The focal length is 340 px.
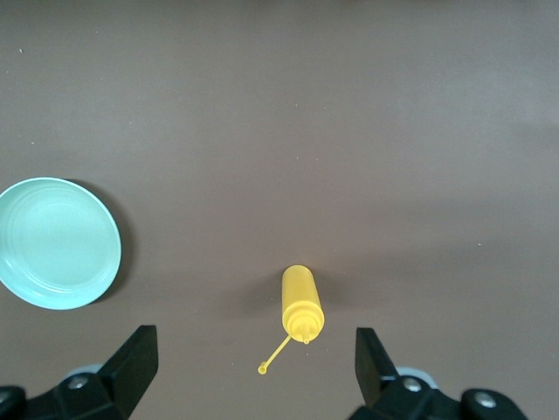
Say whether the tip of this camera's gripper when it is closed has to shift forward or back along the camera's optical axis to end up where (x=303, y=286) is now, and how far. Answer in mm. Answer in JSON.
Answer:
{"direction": "forward", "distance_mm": 270}

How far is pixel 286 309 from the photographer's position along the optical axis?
15.34 inches

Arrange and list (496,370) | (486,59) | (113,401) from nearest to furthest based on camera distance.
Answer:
(113,401)
(486,59)
(496,370)

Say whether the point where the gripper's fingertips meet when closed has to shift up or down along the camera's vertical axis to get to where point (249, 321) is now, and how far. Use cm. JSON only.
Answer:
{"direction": "down", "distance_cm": 11.3}

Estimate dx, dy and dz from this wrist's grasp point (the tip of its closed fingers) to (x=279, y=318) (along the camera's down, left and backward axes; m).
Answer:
(0.109, -0.007, -0.367)

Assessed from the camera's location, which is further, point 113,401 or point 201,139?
point 201,139

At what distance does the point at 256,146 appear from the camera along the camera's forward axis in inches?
19.09

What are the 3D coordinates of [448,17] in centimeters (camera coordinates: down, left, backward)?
(-26.4, -22.6, -45.4)

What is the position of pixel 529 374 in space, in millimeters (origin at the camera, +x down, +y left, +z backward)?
(265, -403, -545)

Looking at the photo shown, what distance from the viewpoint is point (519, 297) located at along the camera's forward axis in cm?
52.1

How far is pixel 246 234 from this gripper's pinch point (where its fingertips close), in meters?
0.347

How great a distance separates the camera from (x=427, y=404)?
96mm

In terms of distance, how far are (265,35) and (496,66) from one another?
32.3 cm

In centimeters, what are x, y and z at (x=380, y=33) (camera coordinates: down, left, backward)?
(-24.3, -13.5, -45.8)

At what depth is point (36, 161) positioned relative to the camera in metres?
0.491

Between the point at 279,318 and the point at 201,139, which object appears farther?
the point at 279,318

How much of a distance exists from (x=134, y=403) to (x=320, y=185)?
1.311ft

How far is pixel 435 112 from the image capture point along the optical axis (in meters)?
0.475

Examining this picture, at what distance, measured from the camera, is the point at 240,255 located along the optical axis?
51.3 centimetres

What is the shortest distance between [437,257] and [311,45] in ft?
1.178

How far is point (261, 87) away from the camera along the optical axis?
18.55 inches

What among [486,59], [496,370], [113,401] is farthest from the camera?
[496,370]

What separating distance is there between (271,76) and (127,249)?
333mm

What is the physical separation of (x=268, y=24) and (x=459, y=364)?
0.593 metres

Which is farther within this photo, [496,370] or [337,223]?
[496,370]

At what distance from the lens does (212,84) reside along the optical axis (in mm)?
471

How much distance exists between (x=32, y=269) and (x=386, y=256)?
540mm
